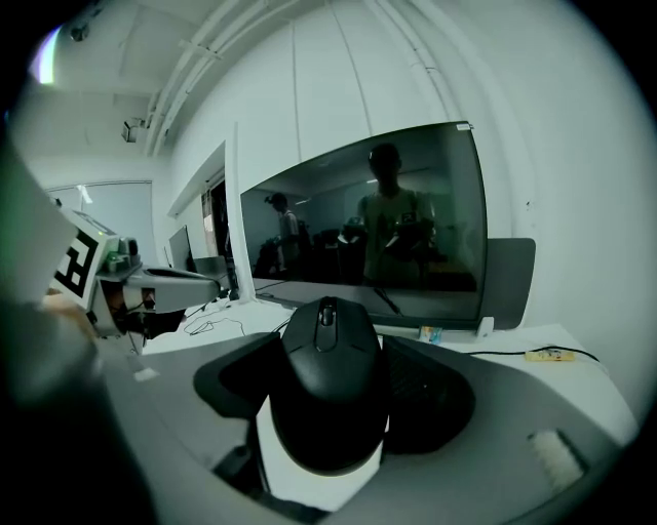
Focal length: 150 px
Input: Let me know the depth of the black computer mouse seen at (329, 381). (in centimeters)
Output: 7.3
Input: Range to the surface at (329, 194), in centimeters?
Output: 29.9
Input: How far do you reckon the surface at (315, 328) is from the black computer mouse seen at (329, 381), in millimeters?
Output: 35
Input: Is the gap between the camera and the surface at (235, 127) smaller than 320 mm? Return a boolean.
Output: False
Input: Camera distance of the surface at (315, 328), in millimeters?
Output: 100
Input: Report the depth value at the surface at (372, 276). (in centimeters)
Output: 29.2
